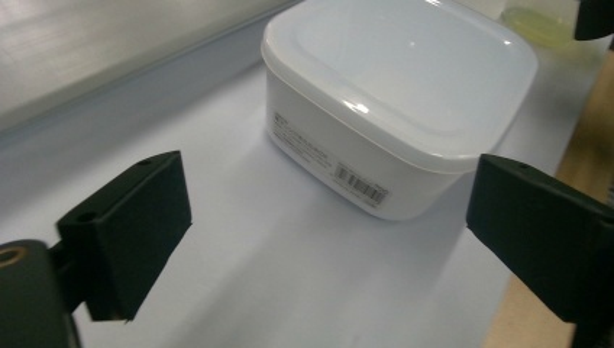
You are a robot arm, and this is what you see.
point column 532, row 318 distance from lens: 6.7 inches
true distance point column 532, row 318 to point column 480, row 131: 4.7 inches
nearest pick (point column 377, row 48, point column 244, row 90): point column 377, row 48
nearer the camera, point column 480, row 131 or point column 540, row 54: point column 480, row 131
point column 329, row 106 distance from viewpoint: 4.9 inches
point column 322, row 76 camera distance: 5.1 inches
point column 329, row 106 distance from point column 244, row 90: 4.0 inches
